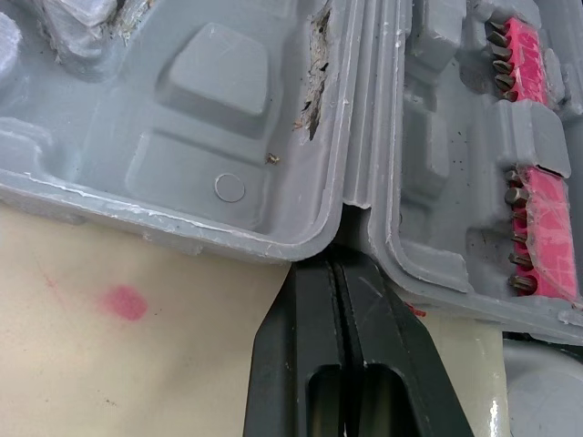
Give the depth of the point at (111,186) relative to the camera. 8.3 centimeters.
Depth estimate for the point at (337,147), please. 8.7 centimeters.
If I'm looking through this camera, how far away is the point at (18,280)? 7.7 centimeters.
Who's closer to the camera, the point at (474,71) or the point at (153,231)? The point at (153,231).
Taking 3.7 centimeters as the threshold, is the point at (102,132) beyond it from the camera? Yes or no? Yes.
